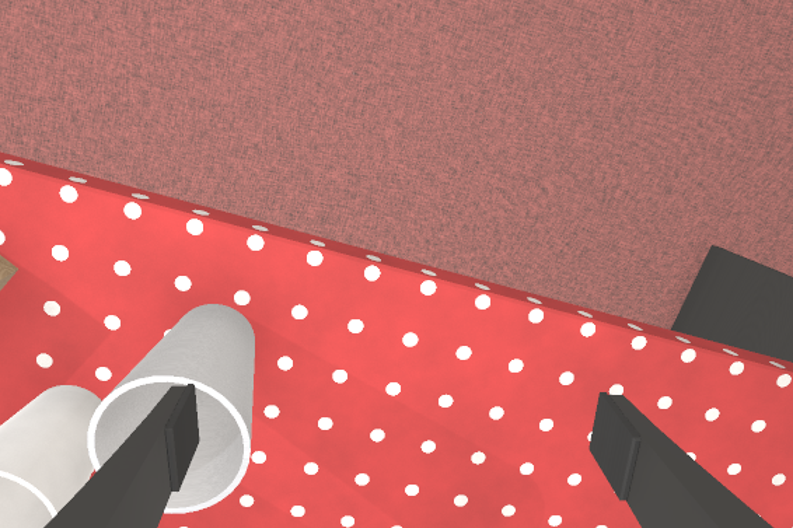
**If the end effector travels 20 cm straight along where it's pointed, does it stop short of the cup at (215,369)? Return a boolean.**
false

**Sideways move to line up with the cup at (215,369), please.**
left: 2.9 in

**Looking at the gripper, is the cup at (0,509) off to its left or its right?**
left

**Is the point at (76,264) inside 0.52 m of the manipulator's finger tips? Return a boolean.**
true

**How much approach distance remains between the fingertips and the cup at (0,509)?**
6.1 in

